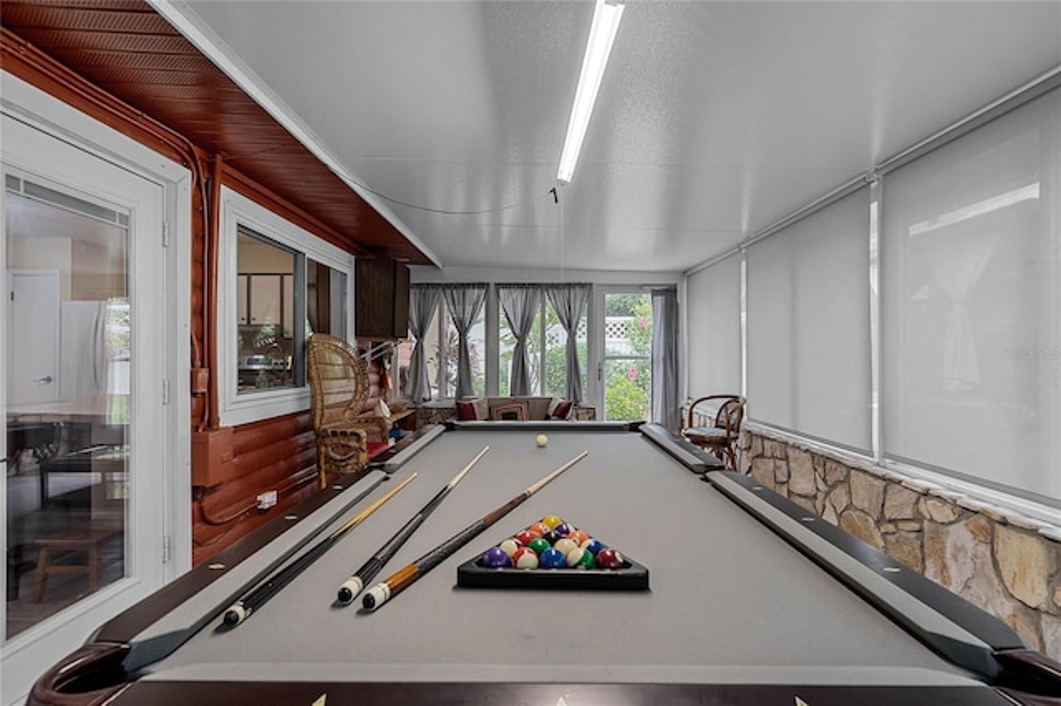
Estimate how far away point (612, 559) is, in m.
1.14
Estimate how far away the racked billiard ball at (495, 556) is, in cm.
115.9
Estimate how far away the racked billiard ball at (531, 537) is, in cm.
128.2
